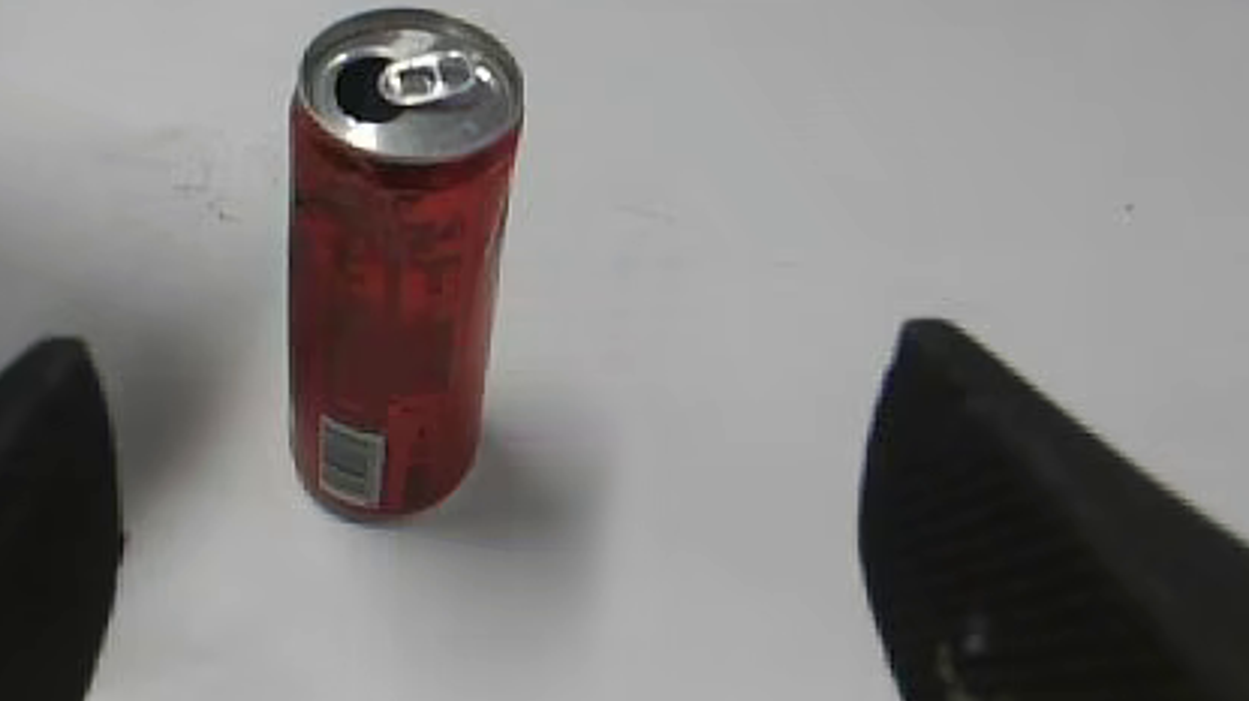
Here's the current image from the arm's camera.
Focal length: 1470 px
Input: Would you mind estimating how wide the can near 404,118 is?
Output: 5.1 centimeters
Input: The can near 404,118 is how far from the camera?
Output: 33.6 centimeters
